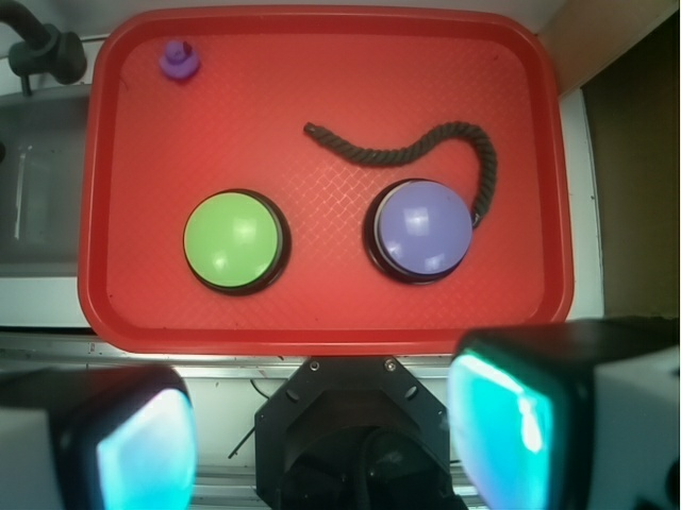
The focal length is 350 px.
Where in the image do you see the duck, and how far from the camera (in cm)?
(178,61), 28.3 cm

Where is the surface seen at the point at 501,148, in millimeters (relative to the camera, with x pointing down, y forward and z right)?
(-99, 304, 158)

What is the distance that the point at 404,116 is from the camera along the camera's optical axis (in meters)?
0.303

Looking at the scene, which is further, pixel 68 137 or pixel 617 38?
pixel 68 137

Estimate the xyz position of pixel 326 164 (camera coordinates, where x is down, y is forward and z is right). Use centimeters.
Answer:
(-8.1, 29.7, 0.2)

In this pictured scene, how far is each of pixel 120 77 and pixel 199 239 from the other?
0.180 meters

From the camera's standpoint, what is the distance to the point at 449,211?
0.258m

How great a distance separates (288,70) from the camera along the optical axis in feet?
0.997

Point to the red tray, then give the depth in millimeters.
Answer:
(320,318), 287 millimeters

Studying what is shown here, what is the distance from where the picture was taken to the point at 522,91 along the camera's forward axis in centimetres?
31.0

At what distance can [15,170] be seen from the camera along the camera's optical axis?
0.294 metres

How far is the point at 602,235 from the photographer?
304mm

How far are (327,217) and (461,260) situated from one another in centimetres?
11.1

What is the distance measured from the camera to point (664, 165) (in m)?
0.238

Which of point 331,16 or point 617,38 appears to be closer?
point 617,38

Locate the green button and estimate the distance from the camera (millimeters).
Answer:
(233,240), 256 millimeters

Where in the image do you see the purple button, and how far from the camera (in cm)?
(422, 228), 25.7 cm

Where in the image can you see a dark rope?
(409,149)

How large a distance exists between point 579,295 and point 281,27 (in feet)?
1.173

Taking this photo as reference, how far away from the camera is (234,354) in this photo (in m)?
0.278
